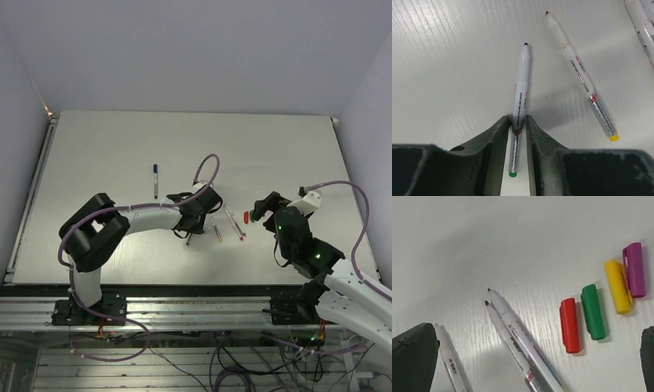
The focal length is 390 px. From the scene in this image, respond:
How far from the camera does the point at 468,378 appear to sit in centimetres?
33.5

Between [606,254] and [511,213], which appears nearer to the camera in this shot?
[606,254]

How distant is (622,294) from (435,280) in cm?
18.8

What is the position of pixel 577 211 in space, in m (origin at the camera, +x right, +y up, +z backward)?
(0.047, 0.071, -0.327)

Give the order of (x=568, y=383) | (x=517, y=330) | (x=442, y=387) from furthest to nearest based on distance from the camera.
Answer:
(x=442, y=387) > (x=517, y=330) > (x=568, y=383)

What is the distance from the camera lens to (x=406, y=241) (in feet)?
1.368

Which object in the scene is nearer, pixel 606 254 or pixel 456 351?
pixel 606 254

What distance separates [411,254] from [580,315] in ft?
0.660

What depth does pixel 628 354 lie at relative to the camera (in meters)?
0.275

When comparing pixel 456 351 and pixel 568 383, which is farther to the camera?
pixel 456 351

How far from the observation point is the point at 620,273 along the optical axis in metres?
0.286

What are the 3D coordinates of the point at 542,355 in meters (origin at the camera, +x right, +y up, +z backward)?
(0.016, -0.049, -0.307)

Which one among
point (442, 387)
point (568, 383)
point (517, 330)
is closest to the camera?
point (568, 383)

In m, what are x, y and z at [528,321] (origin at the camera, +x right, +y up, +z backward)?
(0.005, -0.023, -0.321)

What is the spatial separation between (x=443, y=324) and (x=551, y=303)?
0.358 ft

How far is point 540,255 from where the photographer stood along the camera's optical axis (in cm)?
33.3

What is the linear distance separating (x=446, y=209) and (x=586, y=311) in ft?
0.644

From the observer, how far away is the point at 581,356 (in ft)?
0.956

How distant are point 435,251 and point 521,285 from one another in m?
0.110

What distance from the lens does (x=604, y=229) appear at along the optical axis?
31.0 centimetres

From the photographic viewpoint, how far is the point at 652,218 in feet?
0.959

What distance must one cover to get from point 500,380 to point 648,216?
0.178 m

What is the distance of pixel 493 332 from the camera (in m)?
0.335
